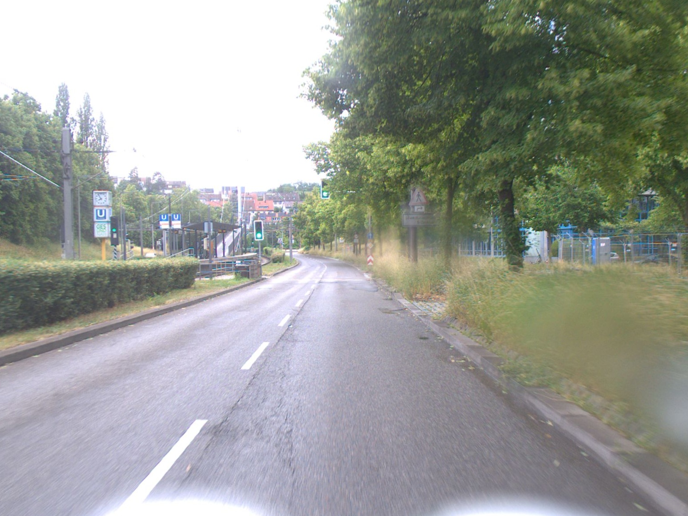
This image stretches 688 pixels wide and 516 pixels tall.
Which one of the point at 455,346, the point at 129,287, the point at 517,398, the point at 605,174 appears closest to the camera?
the point at 517,398

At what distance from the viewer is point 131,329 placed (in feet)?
48.8

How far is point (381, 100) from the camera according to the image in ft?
46.1

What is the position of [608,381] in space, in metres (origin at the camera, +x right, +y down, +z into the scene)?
(2.53, 1.13, 6.80)

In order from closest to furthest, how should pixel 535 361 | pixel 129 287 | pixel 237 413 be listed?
pixel 237 413 < pixel 535 361 < pixel 129 287

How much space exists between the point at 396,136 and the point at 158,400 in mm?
9604

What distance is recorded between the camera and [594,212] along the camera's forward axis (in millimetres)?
55549

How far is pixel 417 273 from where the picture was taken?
2572cm

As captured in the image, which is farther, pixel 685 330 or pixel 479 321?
pixel 479 321

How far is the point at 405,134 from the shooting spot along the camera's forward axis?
53.2 feet

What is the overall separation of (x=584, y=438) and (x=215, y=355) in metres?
6.30

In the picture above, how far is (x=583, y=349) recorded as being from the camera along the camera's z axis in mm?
7454

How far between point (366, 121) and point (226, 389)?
24.7 feet

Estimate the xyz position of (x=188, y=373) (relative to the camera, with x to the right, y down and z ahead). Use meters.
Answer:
(-2.03, 1.44, 9.39)

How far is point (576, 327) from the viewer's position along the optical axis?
7.86 meters

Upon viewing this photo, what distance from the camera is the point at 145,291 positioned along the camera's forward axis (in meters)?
23.2

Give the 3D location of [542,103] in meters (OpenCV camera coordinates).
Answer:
(3.34, -2.49, 11.98)

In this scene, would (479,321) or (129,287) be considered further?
(129,287)

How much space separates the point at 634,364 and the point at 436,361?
5.11 metres

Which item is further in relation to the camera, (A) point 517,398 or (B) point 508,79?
(B) point 508,79

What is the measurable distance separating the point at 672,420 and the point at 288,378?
5.13 meters

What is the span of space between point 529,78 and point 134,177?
24372 millimetres

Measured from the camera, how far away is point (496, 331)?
1115 centimetres
